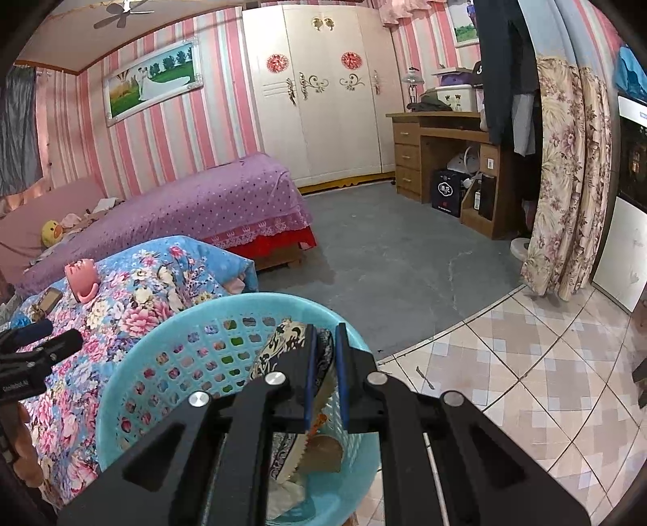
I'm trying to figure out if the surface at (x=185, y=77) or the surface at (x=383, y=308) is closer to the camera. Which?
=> The surface at (x=383, y=308)
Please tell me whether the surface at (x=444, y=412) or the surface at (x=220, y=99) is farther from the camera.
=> The surface at (x=220, y=99)
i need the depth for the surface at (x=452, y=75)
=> 4.2 ft
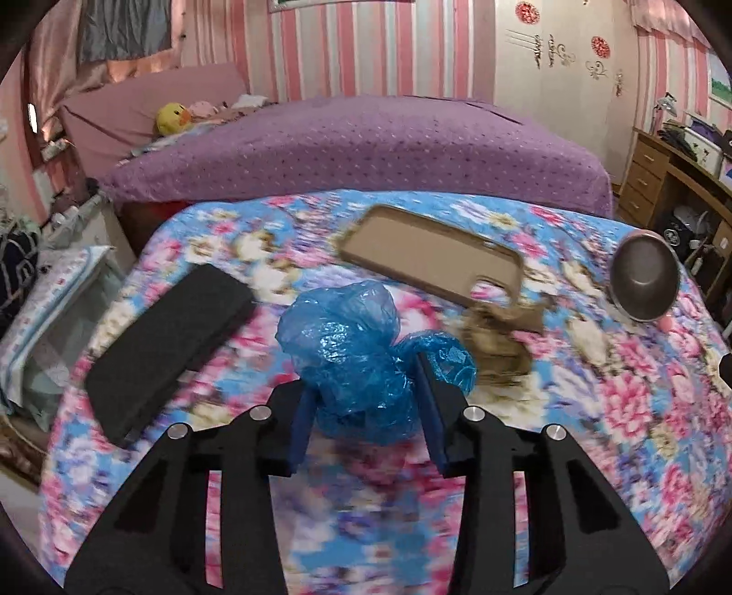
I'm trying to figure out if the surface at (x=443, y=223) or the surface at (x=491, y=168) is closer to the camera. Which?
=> The surface at (x=443, y=223)
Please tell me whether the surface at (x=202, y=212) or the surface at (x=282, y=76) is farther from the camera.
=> The surface at (x=282, y=76)
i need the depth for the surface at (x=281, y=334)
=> 0.4 ft
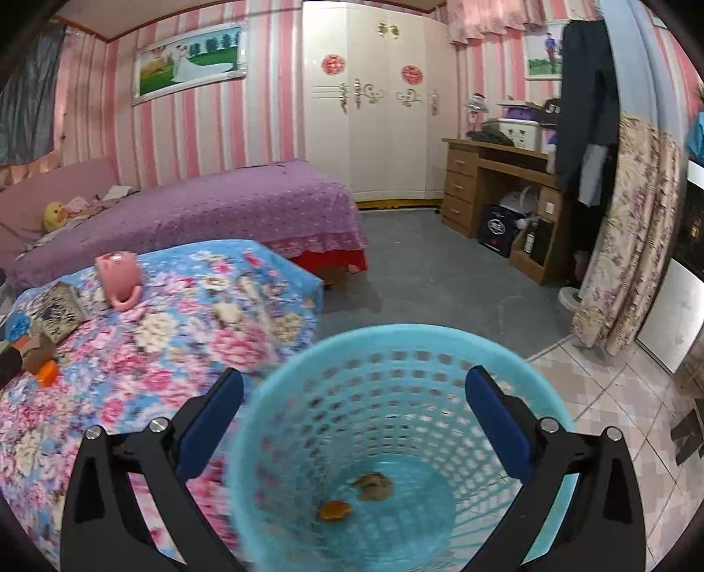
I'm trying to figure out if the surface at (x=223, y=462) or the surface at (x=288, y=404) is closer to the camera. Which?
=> The surface at (x=223, y=462)
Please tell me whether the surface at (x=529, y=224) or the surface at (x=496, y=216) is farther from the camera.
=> The surface at (x=496, y=216)
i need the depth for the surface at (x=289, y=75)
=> 7.0 ft
